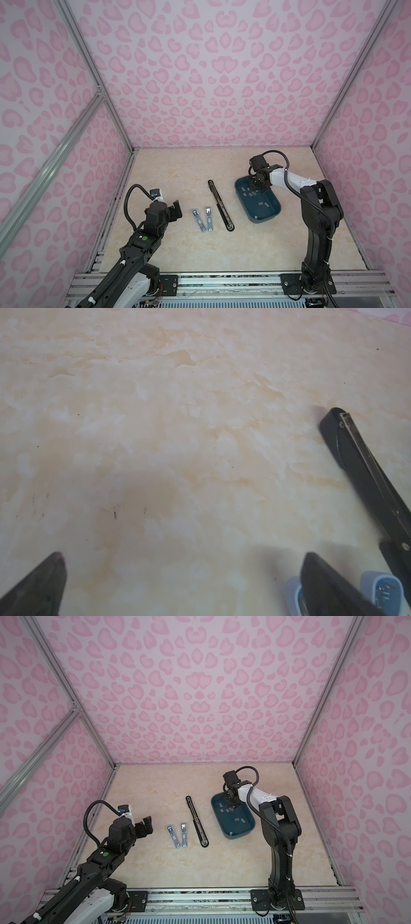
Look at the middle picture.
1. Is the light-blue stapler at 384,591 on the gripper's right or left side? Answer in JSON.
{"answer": "right"}
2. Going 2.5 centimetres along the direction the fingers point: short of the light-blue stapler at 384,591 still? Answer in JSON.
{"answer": true}
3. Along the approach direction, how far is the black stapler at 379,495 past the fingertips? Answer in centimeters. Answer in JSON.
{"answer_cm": 12.7}
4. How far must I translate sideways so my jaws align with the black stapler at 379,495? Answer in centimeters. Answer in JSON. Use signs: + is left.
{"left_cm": -20.1}
